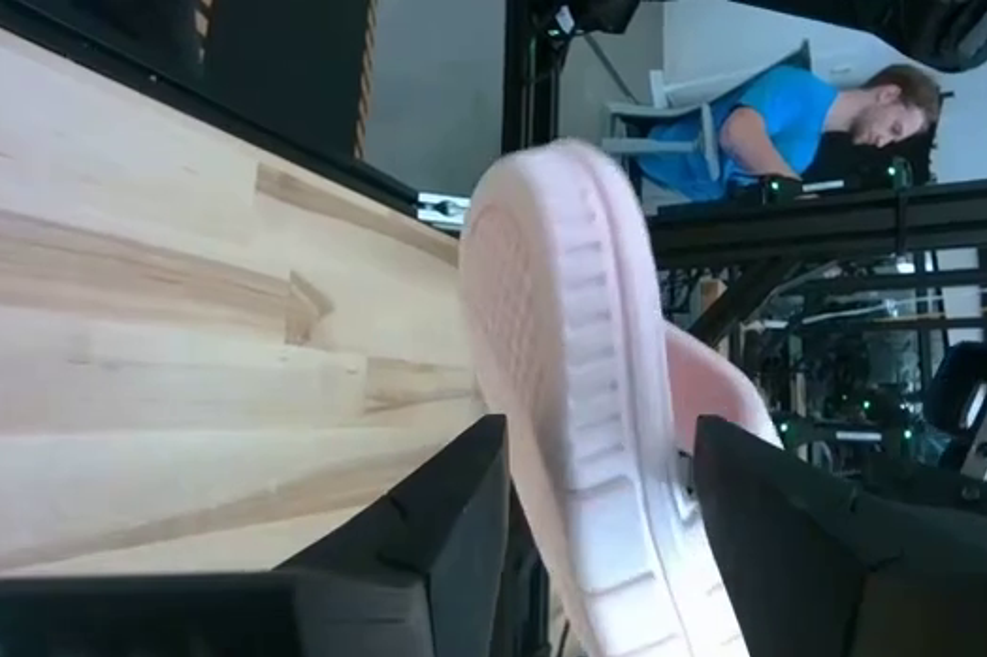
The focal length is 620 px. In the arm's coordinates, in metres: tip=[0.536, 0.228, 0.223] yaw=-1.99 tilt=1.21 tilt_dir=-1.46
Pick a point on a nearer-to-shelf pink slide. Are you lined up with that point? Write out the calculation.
Nearer-to-shelf pink slide: at (601, 383)
Going straight down, the gripper lands at: (611, 439)
Error right in the image ≈ -0.002 m
Error up in the image ≈ 0.010 m
Image right, in the arm's axes = (cos(yaw), sin(yaw)) = (cos(-1.99), sin(-1.99)) = (-0.407, -0.913)
Image up, in the arm's axes = (-sin(yaw), cos(yaw)) = (0.913, -0.407)
Move = error right × image right + error up × image up = -0.002 × (-0.407, -0.913) + 0.010 × (0.913, -0.407) = (0.010, -0.002) m
Target = tip + move = (0.536, 0.228) + (0.010, -0.002) = (0.546, 0.226) m
Length of the move = √(0.010² + (-0.002)²) = 0.010 m
Lined up (within 0.02 m)? 0.010 < 0.02, so yes
